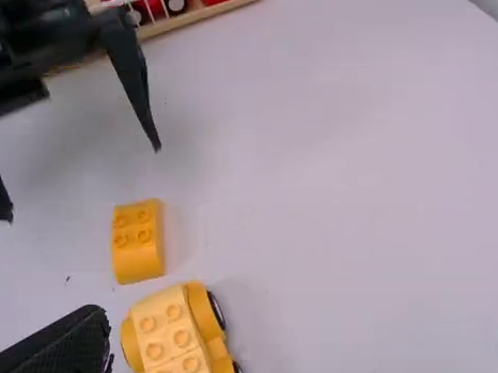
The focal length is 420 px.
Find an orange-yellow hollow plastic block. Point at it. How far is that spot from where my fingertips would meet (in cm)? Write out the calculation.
Where the fingertips would meet: pixel (310, 327), depth ≈ 9.5 cm
Orange-yellow hollow plastic block: pixel (138, 260), depth ≈ 28.9 cm
Ahead = object depth - fingertip depth = 28.9 - 9.5 = 19.4 cm
Right of the fingertips ≈ -11.7 cm
Down from the fingertips ≈ 2.5 cm
Straight-line distance = sqrt(ahead^2 + right^2 + down^2) = sqrt(19.4^2 + (-11.7)^2 + 2.5^2) = 22.8 cm
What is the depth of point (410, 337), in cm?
27.3
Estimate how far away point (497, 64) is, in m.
0.413
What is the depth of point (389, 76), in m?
0.406
